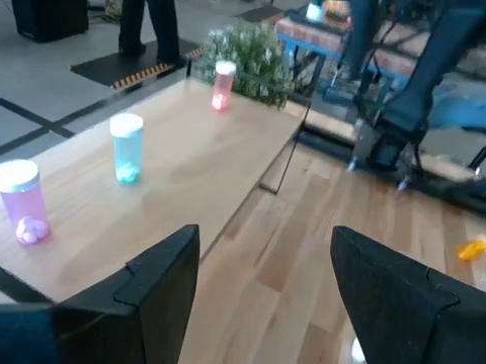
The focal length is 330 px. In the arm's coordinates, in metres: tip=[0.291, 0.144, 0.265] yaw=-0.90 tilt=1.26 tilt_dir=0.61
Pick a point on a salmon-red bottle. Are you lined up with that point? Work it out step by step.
Salmon-red bottle: at (221, 85)
Spot straight below the gripper: below the picture
Error right in the picture ≈ -0.024 m
Error up in the picture ≈ 0.355 m
Picture right, in the arm's axes = (cos(yaw), sin(yaw)) = (cos(-0.90), sin(-0.90)) = (0.622, -0.783)
Picture up, in the arm's axes = (-sin(yaw), cos(yaw)) = (0.783, 0.622)
Move = error right · picture right + error up · picture up = -0.024 · (0.622, -0.783) + 0.355 · (0.783, 0.622) = (0.263, 0.240) m
New position = tip + move = (0.291, 0.144) + (0.263, 0.240) = (0.554, 0.384) m
Length of the move = √(0.263² + 0.240²) = 0.356 m
Lined up (within 0.02 m)? 0.356 ≥ 0.02, so no
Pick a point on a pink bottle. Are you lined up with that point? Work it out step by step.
Pink bottle: at (22, 202)
Spot straight below the gripper: below the picture
Error right in the picture ≈ -0.145 m
Error up in the picture ≈ 0.091 m
Picture right, in the arm's axes = (cos(yaw), sin(yaw)) = (cos(-0.90), sin(-0.90)) = (0.622, -0.783)
Picture up, in the arm's axes = (-sin(yaw), cos(yaw)) = (0.783, 0.622)
Move = error right · picture right + error up · picture up = -0.145 · (0.622, -0.783) + 0.091 · (0.783, 0.622) = (-0.019, 0.170) m
New position = tip + move = (0.291, 0.144) + (-0.019, 0.170) = (0.272, 0.314) m
Length of the move = √((-0.019)² + 0.170²) = 0.171 m
Lined up (within 0.02 m)? 0.171 ≥ 0.02, so no
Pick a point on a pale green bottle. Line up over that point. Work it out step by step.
Pale green bottle: at (127, 149)
Spot straight below the gripper: below the picture
Error right in the picture ≈ -0.098 m
Error up in the picture ≈ 0.171 m
Picture right, in the arm's axes = (cos(yaw), sin(yaw)) = (cos(-0.90), sin(-0.90)) = (0.622, -0.783)
Picture up, in the arm's axes = (-sin(yaw), cos(yaw)) = (0.783, 0.622)
Move = error right · picture right + error up · picture up = -0.098 · (0.622, -0.783) + 0.171 · (0.783, 0.622) = (0.073, 0.183) m
New position = tip + move = (0.291, 0.144) + (0.073, 0.183) = (0.364, 0.327) m
Length of the move = √(0.073² + 0.183²) = 0.197 m
Lined up already (within 0.02 m)? 0.197 ≥ 0.02, so no
